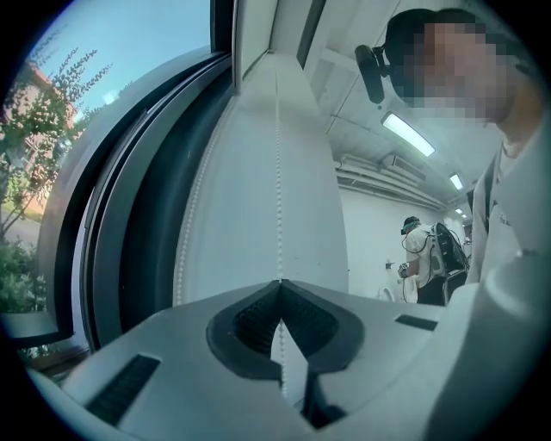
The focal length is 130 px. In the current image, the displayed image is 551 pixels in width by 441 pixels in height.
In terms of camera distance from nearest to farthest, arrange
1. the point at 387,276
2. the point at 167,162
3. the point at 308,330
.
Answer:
the point at 308,330 → the point at 167,162 → the point at 387,276

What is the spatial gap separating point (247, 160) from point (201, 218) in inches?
4.29

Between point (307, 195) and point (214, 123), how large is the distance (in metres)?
0.21

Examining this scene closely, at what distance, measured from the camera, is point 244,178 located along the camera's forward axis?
178 mm

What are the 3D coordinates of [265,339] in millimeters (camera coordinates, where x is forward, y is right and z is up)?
(74, -8, -88)

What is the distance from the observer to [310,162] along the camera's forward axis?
20.6 centimetres

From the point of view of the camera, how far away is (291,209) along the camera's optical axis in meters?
0.17

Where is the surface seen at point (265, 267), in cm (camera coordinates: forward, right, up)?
(14.7, -1.3, -5.7)

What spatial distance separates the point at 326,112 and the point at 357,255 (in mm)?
2010

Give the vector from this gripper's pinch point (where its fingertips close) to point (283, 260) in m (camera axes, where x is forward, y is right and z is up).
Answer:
(0.043, 0.001, 0.003)

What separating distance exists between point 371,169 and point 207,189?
7.819 ft

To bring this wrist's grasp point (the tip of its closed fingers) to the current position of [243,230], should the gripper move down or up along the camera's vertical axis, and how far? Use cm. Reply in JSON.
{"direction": "up", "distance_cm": 3.9}

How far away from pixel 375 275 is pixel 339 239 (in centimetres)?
233.1

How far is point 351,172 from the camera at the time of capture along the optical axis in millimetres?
1777

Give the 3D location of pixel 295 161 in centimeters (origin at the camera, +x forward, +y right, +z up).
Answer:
(20.1, 3.2, 9.4)

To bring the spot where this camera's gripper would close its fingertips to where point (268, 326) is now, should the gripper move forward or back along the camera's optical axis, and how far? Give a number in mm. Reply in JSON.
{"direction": "back", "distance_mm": 29}

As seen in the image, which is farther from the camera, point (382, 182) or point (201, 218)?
point (382, 182)

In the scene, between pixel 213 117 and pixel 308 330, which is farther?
pixel 213 117

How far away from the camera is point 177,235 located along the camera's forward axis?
0.14 metres

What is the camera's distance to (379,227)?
6.607 feet

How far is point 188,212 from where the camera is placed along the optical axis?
0.15 meters

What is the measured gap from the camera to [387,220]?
6.925ft

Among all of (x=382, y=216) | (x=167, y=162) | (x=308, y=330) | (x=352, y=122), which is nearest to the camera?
(x=308, y=330)

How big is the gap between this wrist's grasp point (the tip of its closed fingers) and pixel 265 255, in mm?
47

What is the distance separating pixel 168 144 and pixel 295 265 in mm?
236

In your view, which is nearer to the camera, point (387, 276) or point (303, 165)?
point (303, 165)

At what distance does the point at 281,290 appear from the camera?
95 mm
